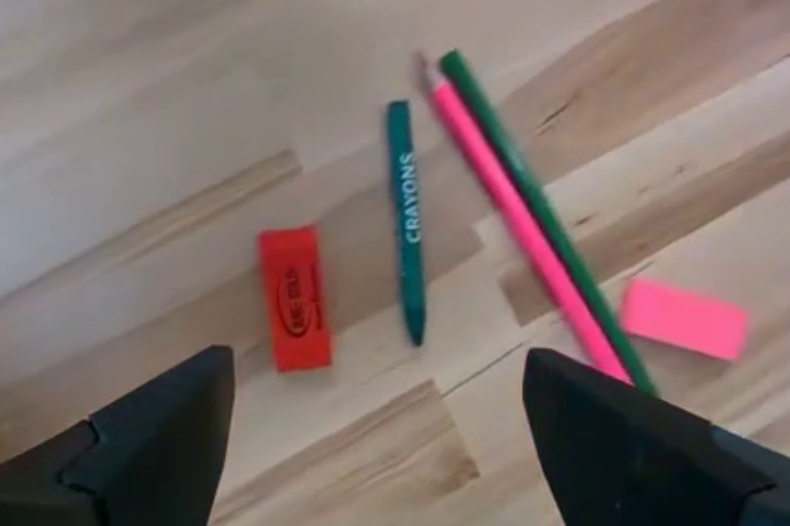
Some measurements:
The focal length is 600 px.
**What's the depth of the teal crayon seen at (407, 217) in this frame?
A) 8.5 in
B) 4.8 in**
A

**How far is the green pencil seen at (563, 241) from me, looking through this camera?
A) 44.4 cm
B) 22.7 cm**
B

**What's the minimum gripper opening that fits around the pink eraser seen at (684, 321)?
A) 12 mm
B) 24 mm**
B

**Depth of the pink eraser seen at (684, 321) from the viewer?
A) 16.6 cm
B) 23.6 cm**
B

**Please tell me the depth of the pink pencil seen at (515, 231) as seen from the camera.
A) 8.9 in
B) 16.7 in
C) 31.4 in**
A

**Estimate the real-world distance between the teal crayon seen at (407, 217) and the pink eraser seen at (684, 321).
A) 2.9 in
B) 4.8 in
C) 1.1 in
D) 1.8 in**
B

